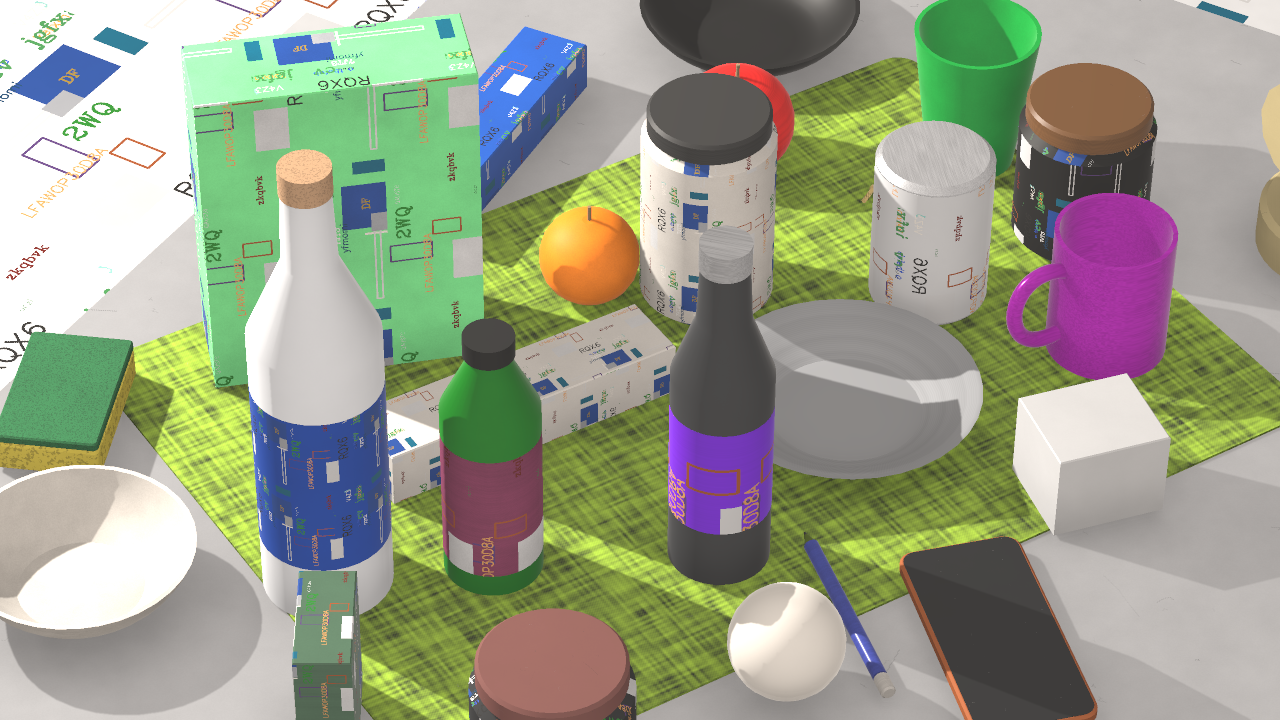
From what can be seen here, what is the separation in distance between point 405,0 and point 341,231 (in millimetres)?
1689

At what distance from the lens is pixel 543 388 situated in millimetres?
2498

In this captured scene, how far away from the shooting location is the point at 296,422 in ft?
7.552

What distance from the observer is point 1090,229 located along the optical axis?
2.575 m

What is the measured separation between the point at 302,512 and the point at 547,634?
0.617ft

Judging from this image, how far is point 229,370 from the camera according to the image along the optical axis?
254.6cm

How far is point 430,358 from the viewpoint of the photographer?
2.573 m

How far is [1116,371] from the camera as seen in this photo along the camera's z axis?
100.71 inches

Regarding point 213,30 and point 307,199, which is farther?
point 213,30

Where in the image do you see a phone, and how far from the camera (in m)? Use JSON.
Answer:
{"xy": [996, 633], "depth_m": 2.383}

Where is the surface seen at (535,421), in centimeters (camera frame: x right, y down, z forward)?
(-5.9, 3.5, 235.0)

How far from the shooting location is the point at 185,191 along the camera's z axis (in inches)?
154.54

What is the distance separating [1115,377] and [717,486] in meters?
0.266

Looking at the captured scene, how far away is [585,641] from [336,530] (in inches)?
7.69

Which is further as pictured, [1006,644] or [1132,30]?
[1132,30]

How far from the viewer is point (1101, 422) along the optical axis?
8.027 ft

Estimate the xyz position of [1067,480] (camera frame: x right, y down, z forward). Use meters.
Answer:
(0.248, 0.070, 2.430)

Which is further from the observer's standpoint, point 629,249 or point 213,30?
point 213,30

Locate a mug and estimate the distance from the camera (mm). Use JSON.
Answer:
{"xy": [1104, 287], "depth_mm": 2516}
